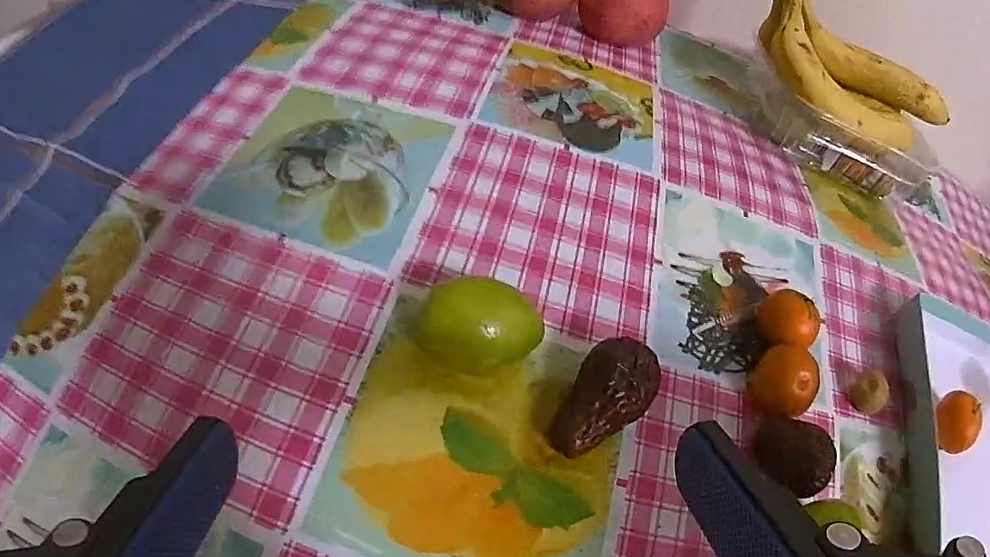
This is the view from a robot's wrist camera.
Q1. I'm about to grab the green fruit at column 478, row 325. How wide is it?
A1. approx. 4.7 cm

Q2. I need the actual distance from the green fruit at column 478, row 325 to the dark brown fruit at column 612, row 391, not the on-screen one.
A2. approx. 6.0 cm

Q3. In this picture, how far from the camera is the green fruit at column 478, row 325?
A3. approx. 20.4 cm

